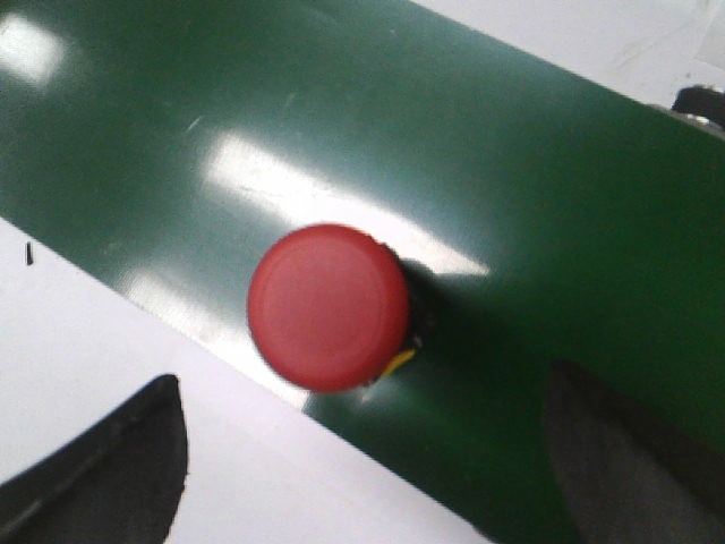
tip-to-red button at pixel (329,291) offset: 9mm to the left, then 28mm up, then 0mm back
